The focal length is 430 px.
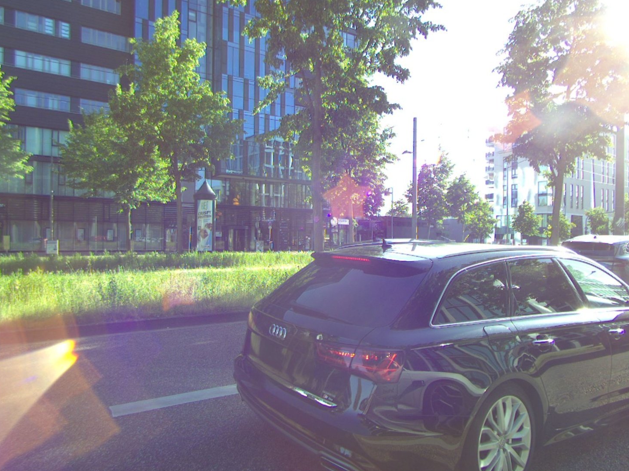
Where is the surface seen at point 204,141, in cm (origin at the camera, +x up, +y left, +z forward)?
(407, 497, 1888)

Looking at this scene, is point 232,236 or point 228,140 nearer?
point 228,140

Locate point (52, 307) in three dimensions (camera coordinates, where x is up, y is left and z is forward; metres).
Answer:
(-1.07, 4.05, 6.30)

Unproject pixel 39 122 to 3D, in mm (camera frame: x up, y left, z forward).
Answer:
(9759, 24713, 36539)

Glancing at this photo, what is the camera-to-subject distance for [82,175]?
97.6 ft

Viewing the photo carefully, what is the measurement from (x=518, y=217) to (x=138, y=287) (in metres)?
55.7

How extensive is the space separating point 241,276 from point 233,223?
3882 cm

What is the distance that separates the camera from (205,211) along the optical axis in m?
29.2

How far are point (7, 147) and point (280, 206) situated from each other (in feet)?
96.0

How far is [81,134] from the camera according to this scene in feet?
86.0

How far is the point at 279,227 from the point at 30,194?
2554 centimetres

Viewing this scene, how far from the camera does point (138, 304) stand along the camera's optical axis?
697cm

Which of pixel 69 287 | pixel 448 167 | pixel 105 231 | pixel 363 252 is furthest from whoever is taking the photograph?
pixel 448 167

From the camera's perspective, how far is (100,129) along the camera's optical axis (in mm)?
27222

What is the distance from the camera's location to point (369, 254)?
2.76 meters

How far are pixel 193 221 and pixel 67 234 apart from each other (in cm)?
1713

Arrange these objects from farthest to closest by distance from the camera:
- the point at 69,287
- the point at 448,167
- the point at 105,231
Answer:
the point at 448,167 → the point at 105,231 → the point at 69,287

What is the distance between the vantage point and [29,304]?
6428mm

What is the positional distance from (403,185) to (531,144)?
3204 centimetres

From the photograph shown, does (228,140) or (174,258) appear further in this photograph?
(228,140)

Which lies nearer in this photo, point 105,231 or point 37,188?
point 37,188

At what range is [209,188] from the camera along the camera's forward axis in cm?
2944

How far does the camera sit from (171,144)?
17.7 meters
